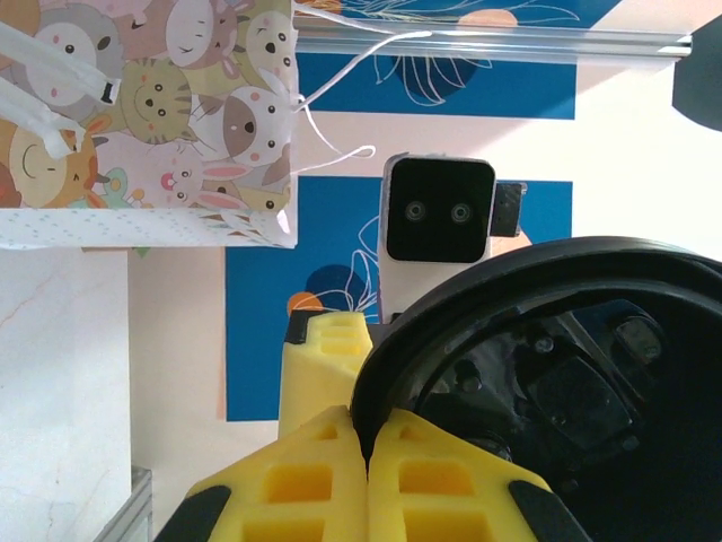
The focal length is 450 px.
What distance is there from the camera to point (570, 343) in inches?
3.66

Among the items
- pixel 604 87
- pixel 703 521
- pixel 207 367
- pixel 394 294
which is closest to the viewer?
pixel 703 521

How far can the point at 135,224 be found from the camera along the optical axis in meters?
0.289

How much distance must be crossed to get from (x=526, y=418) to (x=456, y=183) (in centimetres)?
10.4

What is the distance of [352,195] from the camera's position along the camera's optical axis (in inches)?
30.17

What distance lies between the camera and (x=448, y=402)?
97mm

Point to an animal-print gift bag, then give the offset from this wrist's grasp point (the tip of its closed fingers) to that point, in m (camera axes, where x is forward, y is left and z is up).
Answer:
(147,113), offset (0.168, 0.129, 0.128)

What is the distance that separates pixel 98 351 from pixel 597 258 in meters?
0.629

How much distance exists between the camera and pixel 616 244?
0.076 metres

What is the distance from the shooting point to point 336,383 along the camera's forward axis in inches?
4.20

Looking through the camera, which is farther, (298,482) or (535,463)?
(535,463)

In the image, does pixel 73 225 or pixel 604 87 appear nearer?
pixel 73 225

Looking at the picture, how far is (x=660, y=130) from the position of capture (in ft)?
2.663

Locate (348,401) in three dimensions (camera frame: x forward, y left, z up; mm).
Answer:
(104, 3, -31)

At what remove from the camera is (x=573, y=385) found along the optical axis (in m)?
0.096

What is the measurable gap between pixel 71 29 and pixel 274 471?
30.5 centimetres

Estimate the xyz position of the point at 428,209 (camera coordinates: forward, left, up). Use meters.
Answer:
(0.179, -0.027, 0.025)

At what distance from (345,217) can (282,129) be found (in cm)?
49.5
